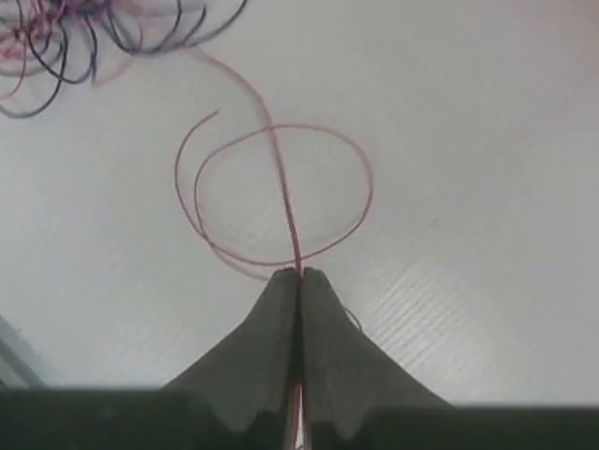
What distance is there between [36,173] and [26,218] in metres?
0.027

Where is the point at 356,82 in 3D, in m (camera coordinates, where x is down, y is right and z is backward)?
(-0.082, 0.032, -0.361)

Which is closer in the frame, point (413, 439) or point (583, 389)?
point (413, 439)

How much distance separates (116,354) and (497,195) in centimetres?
23.5

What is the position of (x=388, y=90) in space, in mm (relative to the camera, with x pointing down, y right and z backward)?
(-77, 51, -360)

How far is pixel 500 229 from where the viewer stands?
35.5 cm

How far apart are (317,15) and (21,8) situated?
17.5 centimetres

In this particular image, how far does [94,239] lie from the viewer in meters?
0.366

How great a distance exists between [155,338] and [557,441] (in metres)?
0.349

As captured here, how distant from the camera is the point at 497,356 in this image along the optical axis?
35.3 cm

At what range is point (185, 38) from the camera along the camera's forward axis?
367 mm

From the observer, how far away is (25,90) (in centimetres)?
37.1

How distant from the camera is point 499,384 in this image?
0.352m

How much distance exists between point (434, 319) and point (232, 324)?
0.113 metres

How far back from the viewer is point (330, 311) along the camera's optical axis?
0.115 m

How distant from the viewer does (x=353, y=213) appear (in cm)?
35.9

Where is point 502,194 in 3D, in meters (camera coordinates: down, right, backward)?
(-0.017, 0.114, -0.355)

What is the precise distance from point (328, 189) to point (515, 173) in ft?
0.346

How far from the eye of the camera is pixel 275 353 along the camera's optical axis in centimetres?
9.4

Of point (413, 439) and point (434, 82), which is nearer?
point (413, 439)
